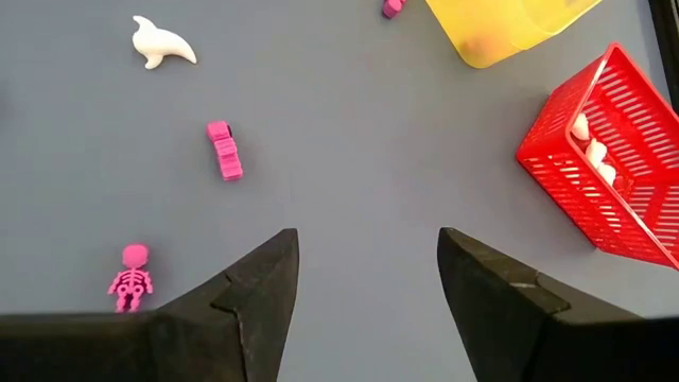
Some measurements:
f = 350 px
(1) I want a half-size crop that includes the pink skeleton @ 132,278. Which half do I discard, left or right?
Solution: right
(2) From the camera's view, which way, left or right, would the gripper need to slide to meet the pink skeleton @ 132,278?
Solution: left
